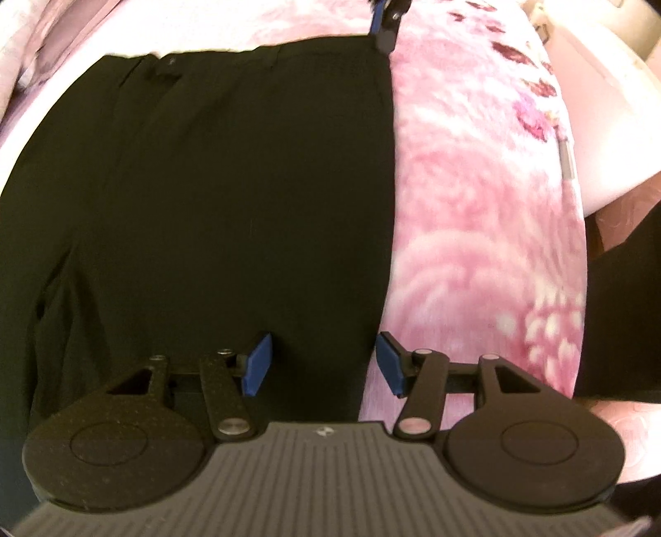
> Point to a pink fleece blanket.
(474,206)
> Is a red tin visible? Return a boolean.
false
